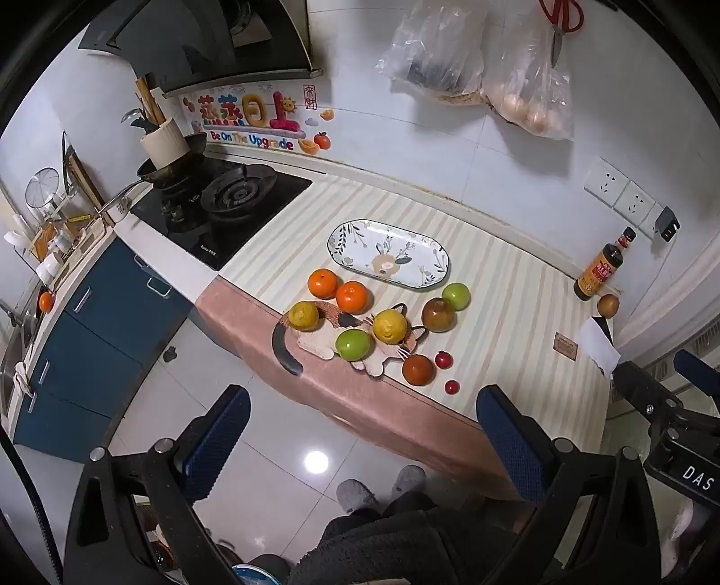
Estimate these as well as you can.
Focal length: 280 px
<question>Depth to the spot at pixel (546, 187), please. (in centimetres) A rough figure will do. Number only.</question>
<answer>49</answer>
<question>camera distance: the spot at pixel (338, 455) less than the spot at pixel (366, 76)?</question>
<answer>no</answer>
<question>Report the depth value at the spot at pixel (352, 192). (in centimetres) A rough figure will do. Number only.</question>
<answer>75</answer>
